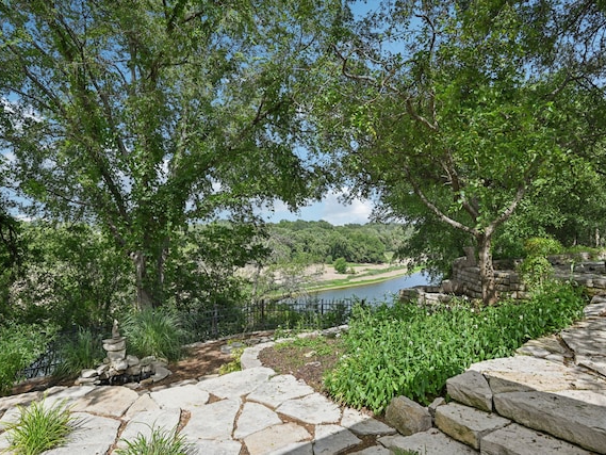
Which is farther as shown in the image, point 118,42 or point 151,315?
point 118,42

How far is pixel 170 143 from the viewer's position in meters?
7.35

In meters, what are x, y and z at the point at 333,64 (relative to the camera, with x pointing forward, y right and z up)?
(4.66, 0.42, 2.23)

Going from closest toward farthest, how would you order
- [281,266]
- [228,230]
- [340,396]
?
[340,396], [228,230], [281,266]

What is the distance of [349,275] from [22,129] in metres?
16.8

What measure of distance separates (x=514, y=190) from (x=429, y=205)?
142 centimetres

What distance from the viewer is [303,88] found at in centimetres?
565

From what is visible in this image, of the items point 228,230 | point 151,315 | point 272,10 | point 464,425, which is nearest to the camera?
point 464,425

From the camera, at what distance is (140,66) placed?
668 cm

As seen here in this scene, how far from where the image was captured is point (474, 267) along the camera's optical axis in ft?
26.2

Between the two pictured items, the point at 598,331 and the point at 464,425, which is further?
the point at 598,331

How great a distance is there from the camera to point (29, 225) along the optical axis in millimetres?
7665

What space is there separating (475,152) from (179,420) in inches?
165

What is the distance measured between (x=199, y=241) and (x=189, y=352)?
356 cm

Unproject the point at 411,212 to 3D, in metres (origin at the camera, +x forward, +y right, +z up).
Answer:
(9.28, 2.92, 0.40)

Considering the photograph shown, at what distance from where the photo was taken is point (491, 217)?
5.83 m

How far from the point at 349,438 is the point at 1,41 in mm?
7534

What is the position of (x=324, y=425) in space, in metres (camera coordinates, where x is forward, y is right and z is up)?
(2.51, 0.15, -1.46)

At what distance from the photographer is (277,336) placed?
18.2 feet

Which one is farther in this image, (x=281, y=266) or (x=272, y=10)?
(x=281, y=266)

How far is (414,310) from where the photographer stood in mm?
4645

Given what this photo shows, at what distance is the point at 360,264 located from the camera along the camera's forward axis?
80.4 ft

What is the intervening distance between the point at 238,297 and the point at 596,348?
7.12 meters
